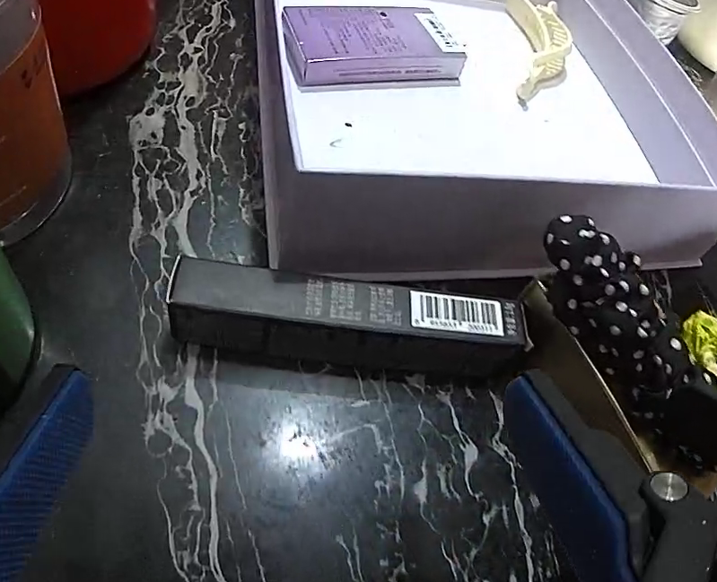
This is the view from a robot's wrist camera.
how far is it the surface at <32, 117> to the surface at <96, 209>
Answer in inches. 2.0 inches
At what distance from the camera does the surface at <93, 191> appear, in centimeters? 20.2 centimeters
